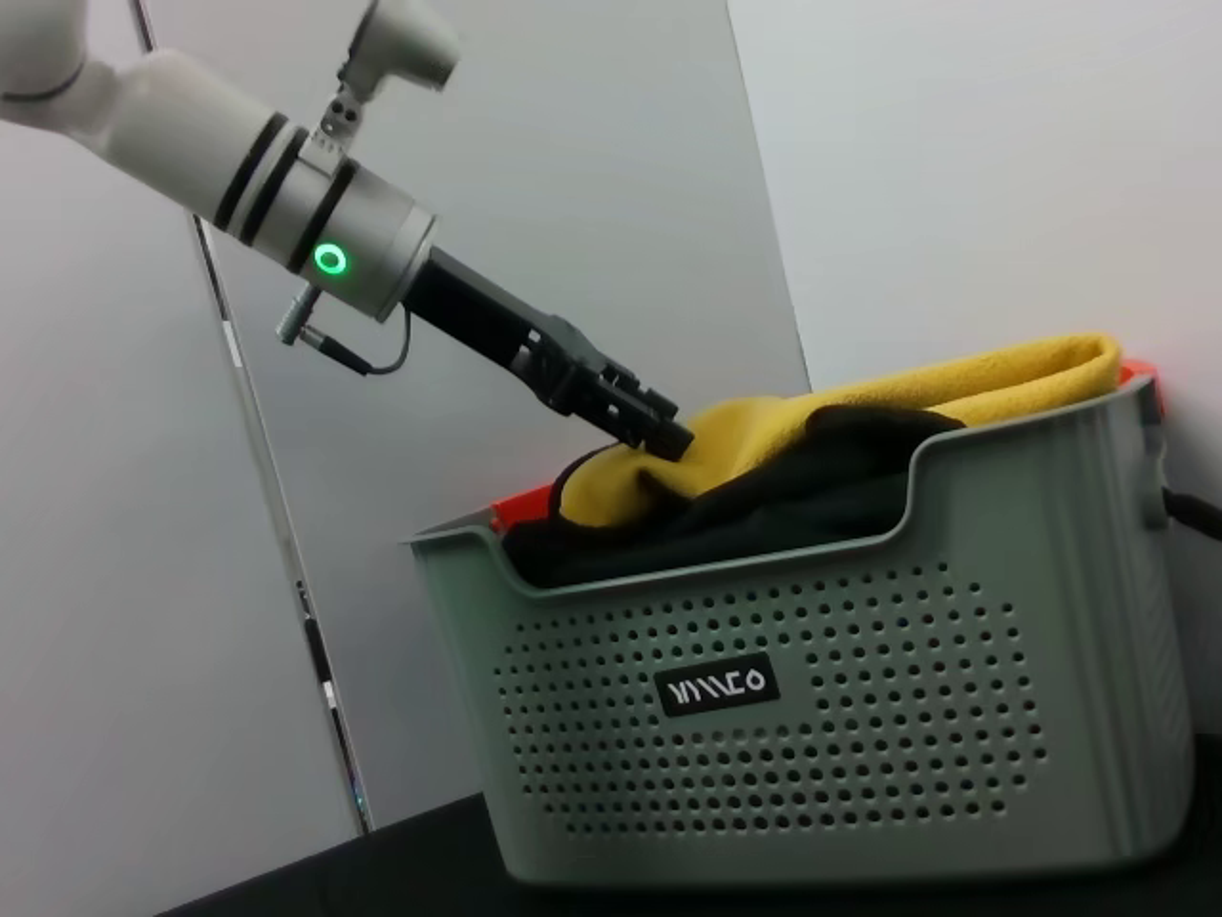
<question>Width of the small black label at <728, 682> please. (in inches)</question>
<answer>0.8 inches</answer>
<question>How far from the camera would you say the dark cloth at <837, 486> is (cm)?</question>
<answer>50.3 centimeters</answer>
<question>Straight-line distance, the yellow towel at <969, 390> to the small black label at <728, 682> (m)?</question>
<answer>0.187 meters</answer>
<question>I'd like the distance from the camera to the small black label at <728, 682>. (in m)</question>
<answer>0.506 meters</answer>
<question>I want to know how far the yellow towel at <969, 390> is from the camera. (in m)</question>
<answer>0.561 meters</answer>
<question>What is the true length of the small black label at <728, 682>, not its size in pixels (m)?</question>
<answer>0.053 meters</answer>
